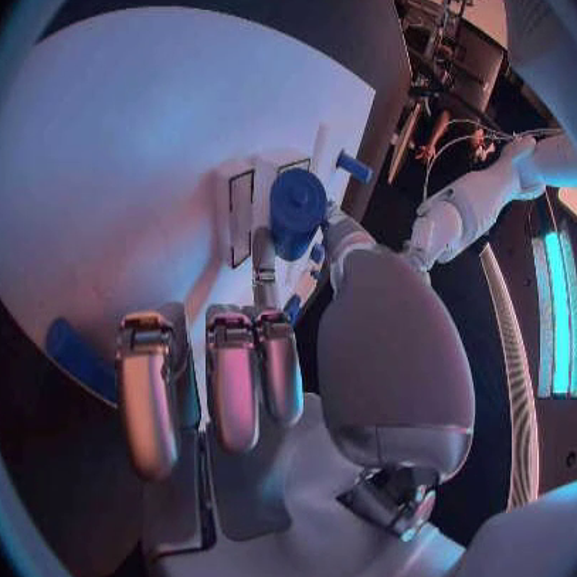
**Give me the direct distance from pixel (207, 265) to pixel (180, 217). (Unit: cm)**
It comes to 3.8 cm.

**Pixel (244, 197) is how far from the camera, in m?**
0.109 m, roughly.

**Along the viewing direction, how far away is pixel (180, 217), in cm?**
Close to 9.0 cm.

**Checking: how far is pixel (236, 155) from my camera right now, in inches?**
Estimated at 3.9 in.

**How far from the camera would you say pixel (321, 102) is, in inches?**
About 5.3 in.

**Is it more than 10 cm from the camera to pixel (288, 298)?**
Yes.

